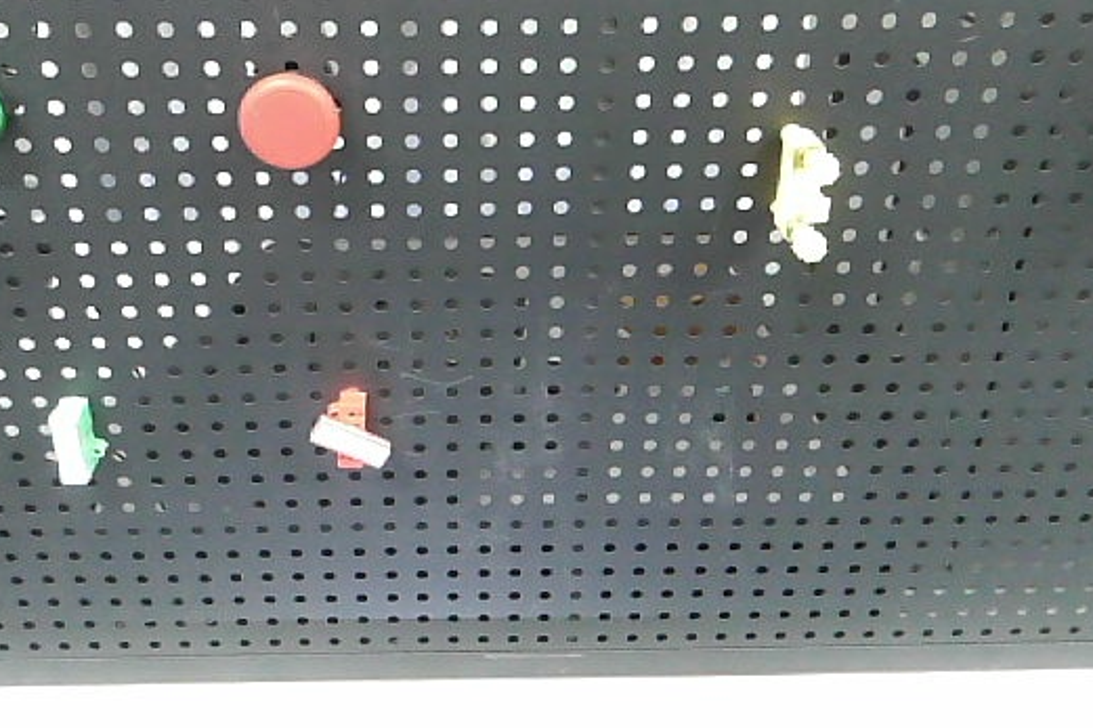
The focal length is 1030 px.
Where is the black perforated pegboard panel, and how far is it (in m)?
(252, 219), 0.439 m
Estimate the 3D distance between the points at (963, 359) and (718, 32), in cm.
20.2
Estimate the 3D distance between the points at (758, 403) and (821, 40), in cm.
17.1
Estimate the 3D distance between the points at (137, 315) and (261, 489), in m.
0.109
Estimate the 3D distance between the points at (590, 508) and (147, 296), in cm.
23.7
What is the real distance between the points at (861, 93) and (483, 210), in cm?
16.4
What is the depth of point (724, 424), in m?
0.491
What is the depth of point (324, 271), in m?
0.453
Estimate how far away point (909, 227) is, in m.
0.454
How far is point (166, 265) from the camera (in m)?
0.447
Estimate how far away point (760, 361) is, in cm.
47.8
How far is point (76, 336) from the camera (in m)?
0.463
